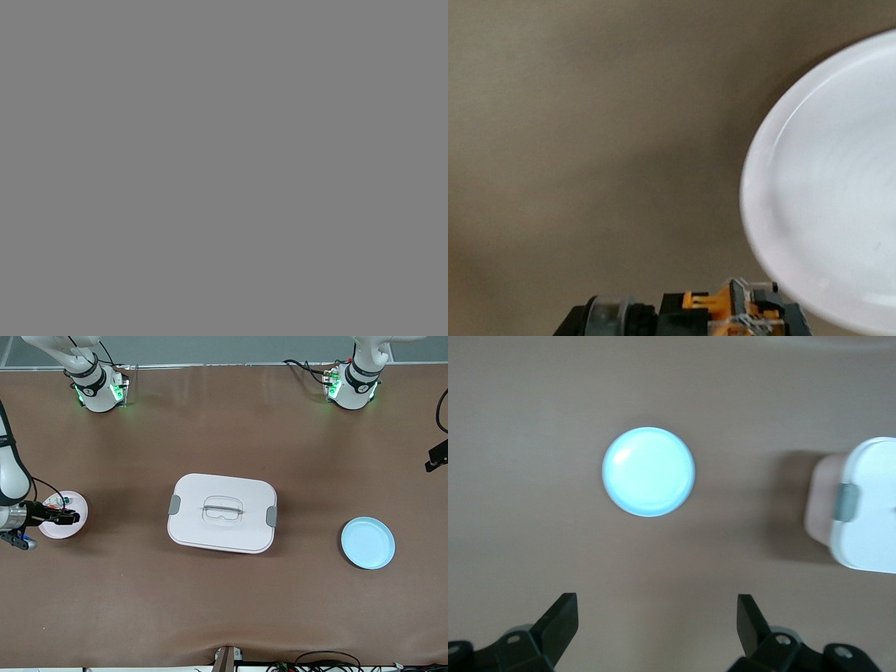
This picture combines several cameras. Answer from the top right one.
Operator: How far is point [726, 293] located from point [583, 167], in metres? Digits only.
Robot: 0.160
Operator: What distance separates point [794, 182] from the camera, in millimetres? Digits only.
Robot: 232
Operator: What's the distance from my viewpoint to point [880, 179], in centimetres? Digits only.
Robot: 21.6
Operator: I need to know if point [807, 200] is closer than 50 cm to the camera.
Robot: yes
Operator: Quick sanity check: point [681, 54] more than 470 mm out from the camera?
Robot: no
